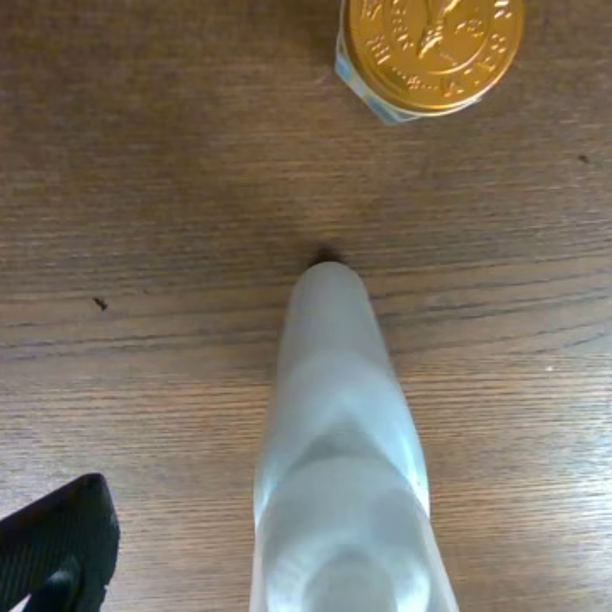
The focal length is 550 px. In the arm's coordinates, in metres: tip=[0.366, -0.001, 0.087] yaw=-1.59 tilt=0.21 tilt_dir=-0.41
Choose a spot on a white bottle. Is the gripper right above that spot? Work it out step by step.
White bottle: pixel (345, 551)
Going straight down, the gripper lands at: (381, 502)
Offset right in the picture ≈ -0.006 m
Offset up in the picture ≈ 0.004 m
Picture right, in the arm's axes = (cos(yaw), sin(yaw)) = (cos(-1.59), sin(-1.59)) = (-0.019, -1.000)
Picture up, in the arm's axes = (-sin(yaw), cos(yaw)) = (1.000, -0.019)
Move = offset right * picture right + offset up * picture up = -0.006 * (-0.019, -1.000) + 0.004 * (1.000, -0.019) = (0.004, 0.006) m
New position = tip + move = (0.366, -0.001) + (0.004, 0.006) = (0.370, 0.005) m
Distance to move = sqrt(0.004^2 + 0.006^2) = 0.007 m
Lined up (within 0.02 m)? 0.007 < 0.02, so yes
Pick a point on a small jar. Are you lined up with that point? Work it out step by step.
Small jar: pixel (425, 50)
Going straight down, the gripper lands at: (381, 502)
Offset right in the picture ≈ 0.012 m
Offset up in the picture ≈ 0.081 m
Picture right, in the arm's axes = (cos(yaw), sin(yaw)) = (cos(-1.59), sin(-1.59)) = (-0.019, -1.000)
Picture up, in the arm's axes = (-sin(yaw), cos(yaw)) = (1.000, -0.019)
Move = offset right * picture right + offset up * picture up = 0.012 * (-0.019, -1.000) + 0.081 * (1.000, -0.019) = (0.081, -0.014) m
New position = tip + move = (0.366, -0.001) + (0.081, -0.014) = (0.447, -0.015) m
Distance to move = sqrt(0.081^2 + (-0.014)^2) = 0.082 m
Lined up (within 0.02 m)? 0.082 >= 0.02, so no
